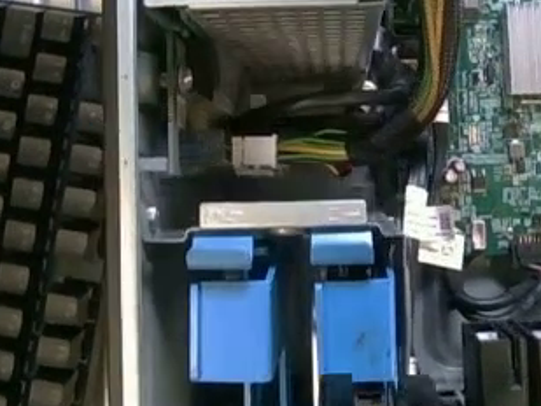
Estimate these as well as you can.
**Question:** Quick one: the spot at [259, 368] or the spot at [95, 357], which is farther out from the camera?
**Answer:** spot at [95, 357]

**Question:** Would you say the spot at [165, 34] sits under 20in away from the camera?
**Answer:** yes

**Question:** Checking: how far is the spot at [256, 23] from my camera right now (inches)? No need to be exact. Just the number.
**Answer:** 8

**Question:** Estimate the camera's range to the spot at [489, 46]. (in inches) No need to be exact. Just the number.
**Answer:** 12

**Question:** distance from camera to the spot at [445, 294] (inches)? No need to be exact. Just the number.
**Answer:** 13

**Question:** Please determine how far apart the spot at [445, 294] and the spot at [489, 46] are. (in inches) No need to be exact. Just the number.
**Answer:** 5

**Question:** Let me know the depth of the spot at [149, 74]. (in inches) No need to be exact. Just the number.
**Answer:** 7

**Question:** how far the spot at [165, 34] from the spot at [95, 357]
(in inches) No need to be exact. Just the number.
**Answer:** 8

